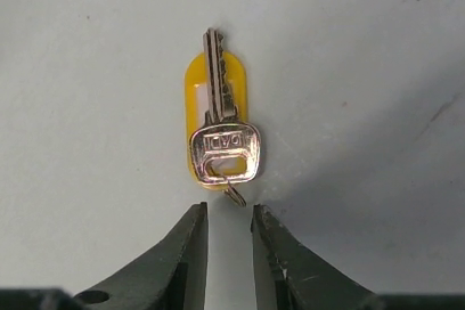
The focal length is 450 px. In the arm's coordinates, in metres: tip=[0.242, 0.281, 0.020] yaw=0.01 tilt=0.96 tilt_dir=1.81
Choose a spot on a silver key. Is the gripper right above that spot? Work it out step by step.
Silver key: at (226, 138)
Where the gripper would land: (234, 214)
Error right in the image ≈ -0.001 m
Error up in the image ≈ 0.026 m
Image right, in the arm's axes = (cos(yaw), sin(yaw)) = (cos(0.01), sin(0.01)) = (1.000, 0.010)
Image up, in the arm's axes = (-sin(yaw), cos(yaw)) = (-0.010, 1.000)
Move = error right × image right + error up × image up = -0.001 × (1.000, 0.010) + 0.026 × (-0.010, 1.000) = (-0.001, 0.026) m
Target = tip + move = (0.242, 0.281) + (-0.001, 0.026) = (0.241, 0.307) m
Length of the move = √((-0.001)² + 0.026²) = 0.026 m
Lined up (within 0.02 m)? 0.026 ≥ 0.02, so no
